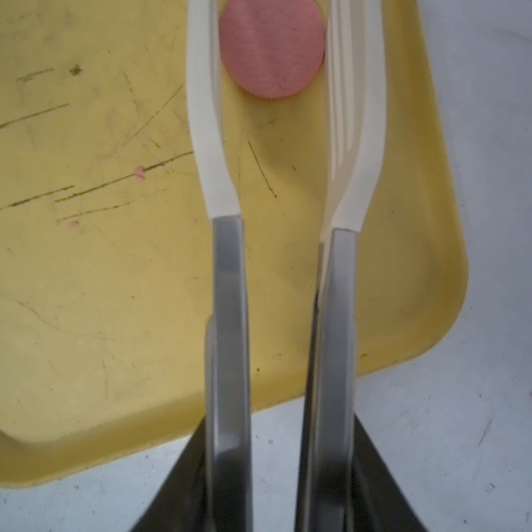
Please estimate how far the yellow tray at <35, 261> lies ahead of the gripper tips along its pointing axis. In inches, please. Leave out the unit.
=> 1.8
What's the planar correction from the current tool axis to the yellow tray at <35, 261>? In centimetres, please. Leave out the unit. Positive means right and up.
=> -9.7, 2.6
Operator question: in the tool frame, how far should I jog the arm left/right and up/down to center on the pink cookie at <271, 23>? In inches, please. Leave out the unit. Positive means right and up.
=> -0.2, 4.1
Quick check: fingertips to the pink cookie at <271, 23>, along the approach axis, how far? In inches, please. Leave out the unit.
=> 3.4
